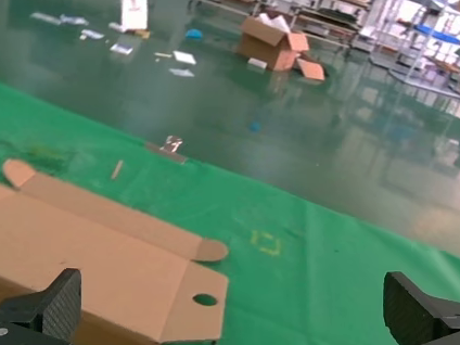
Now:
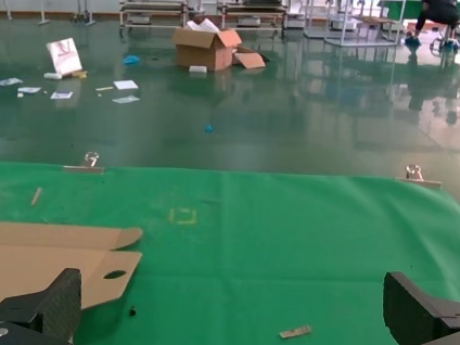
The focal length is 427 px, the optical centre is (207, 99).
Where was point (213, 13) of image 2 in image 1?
[284, 11]
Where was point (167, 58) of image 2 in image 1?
[227, 42]
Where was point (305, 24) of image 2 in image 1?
[373, 49]
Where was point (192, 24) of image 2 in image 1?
[265, 17]
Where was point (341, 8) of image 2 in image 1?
[415, 43]
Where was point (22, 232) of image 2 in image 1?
[102, 208]
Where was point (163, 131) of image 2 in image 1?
[208, 115]
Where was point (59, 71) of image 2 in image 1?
[124, 24]
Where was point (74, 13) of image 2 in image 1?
out of view
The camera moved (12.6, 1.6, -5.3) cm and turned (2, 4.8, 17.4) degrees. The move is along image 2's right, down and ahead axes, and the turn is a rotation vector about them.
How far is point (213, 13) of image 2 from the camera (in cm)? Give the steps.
In image 1: (284, 11)
Lens distortion: small
Without the rotation = (284, 11) rotated by (-2, -4.8, -17.4) degrees = (221, 14)
Disparity in x = 221 - 213 = 8 px, too small to triangulate
Depth ≈ 702.5 cm
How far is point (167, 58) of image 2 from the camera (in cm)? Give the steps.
In image 1: (227, 42)
Lens distortion: small
Without the rotation = (227, 42) rotated by (-2, -4.8, -17.4) degrees = (176, 59)
Disparity in x = 176 - 167 = 9 px, too small to triangulate
Depth ≈ 514.5 cm
